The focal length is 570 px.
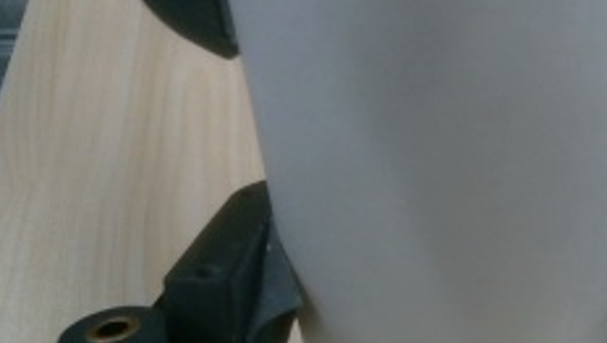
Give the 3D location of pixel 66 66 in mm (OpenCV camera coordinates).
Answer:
(-87, -39, 233)

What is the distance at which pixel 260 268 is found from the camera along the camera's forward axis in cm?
7.7

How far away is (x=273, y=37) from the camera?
0.187 feet

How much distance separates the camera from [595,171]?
0.053 meters

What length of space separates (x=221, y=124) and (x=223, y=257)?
0.143 meters

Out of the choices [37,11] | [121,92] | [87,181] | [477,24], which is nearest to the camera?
[477,24]

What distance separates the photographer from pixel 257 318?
7.2 cm

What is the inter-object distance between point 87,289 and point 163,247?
2.2 cm

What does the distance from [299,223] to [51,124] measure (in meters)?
0.166

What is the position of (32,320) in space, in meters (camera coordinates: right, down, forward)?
(-0.068, 0.038, 0.158)

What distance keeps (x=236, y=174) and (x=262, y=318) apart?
0.126m

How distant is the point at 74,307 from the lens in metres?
0.160

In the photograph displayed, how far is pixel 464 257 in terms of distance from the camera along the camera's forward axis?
58mm

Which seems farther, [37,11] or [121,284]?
[37,11]

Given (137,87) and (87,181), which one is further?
(137,87)

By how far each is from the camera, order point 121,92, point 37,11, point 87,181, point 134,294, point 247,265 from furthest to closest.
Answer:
1. point 37,11
2. point 121,92
3. point 87,181
4. point 134,294
5. point 247,265

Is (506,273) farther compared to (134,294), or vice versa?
(134,294)

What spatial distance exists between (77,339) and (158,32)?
0.660 feet

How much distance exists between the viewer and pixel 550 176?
0.053 m

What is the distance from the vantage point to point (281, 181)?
6.9 centimetres

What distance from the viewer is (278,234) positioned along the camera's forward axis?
79 mm

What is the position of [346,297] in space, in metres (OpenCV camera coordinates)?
(0.005, 0.015, 0.068)

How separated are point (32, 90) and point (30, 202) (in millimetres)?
55
